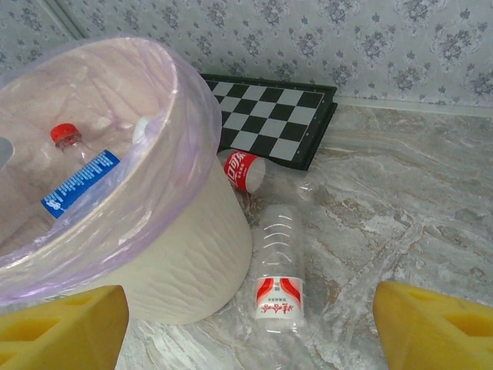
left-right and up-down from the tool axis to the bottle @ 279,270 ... Right: 4 cm, then down: 18 cm.
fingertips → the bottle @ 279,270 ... 29 cm.
